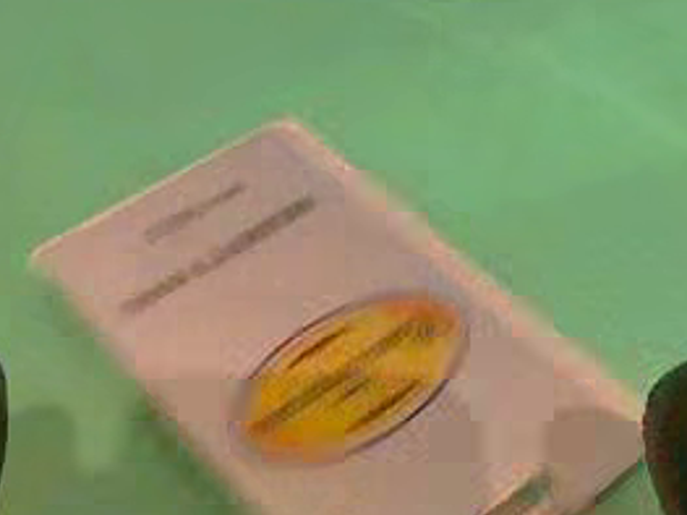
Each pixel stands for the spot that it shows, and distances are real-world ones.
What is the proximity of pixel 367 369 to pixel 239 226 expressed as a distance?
3.3cm

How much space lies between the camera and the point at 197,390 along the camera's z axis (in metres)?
0.14

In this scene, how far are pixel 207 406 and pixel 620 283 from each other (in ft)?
0.20

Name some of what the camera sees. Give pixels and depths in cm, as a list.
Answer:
- key tag [325, 375]: 14.3 cm

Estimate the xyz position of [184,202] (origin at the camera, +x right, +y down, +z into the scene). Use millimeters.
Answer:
(-25, -8, 164)

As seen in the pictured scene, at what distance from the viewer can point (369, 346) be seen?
5.75 inches

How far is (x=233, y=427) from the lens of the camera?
140mm

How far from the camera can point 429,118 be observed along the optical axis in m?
0.17

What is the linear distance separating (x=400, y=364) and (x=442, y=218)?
28mm

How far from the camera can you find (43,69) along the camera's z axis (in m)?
0.19

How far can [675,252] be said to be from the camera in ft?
0.52

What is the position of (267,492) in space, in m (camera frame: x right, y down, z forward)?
(-0.010, 0.030, 0.134)

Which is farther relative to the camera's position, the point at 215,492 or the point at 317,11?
the point at 317,11

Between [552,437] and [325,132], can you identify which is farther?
[325,132]

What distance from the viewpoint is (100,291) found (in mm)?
154

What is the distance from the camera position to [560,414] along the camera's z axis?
14.0cm

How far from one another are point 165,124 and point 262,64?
21 mm
